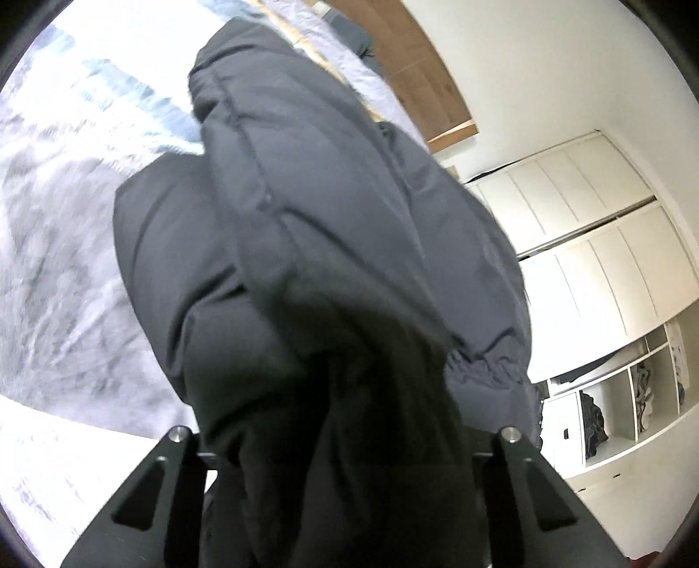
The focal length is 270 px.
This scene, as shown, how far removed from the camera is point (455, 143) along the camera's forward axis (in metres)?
1.792

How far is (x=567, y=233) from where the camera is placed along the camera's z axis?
4.815 ft

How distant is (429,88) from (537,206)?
1.236 meters

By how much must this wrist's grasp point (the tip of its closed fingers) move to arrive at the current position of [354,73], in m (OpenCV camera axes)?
(0.031, -1.035, 0.792)

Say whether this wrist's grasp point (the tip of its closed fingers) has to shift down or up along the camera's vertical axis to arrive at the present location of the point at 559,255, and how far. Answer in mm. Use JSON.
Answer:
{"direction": "up", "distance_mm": 304}

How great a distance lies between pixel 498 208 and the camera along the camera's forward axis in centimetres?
191.4

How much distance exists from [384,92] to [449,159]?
109.5 cm

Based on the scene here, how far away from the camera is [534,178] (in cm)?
176.3

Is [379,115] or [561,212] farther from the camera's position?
[561,212]

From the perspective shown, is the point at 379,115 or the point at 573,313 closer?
the point at 379,115

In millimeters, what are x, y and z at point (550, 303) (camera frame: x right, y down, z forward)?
(1353, 70, 1431)

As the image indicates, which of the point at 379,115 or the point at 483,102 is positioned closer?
the point at 379,115

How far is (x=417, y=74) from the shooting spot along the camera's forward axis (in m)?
1.221

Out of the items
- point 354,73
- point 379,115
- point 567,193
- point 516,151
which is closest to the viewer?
point 354,73

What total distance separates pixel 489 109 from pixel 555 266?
125.9 centimetres

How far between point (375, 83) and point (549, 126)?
1717 mm

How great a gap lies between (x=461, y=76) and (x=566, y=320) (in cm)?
176.3

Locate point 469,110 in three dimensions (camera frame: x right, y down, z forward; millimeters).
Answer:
(894, -1342, 1497)

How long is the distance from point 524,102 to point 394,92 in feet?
3.570

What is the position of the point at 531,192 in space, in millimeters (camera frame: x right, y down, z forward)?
(1528, -842, 1754)

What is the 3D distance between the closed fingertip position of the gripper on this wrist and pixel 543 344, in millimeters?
1794

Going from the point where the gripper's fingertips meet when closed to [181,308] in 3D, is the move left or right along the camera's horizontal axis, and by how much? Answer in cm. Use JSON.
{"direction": "left", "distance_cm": 6.2}

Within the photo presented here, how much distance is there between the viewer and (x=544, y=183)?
66.47 inches

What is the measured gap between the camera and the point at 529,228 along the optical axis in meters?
1.692

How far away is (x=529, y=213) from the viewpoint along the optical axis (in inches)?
67.77

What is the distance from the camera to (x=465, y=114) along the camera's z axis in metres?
1.495

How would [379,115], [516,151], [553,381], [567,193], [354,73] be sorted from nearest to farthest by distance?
[354,73] < [379,115] < [553,381] < [567,193] < [516,151]
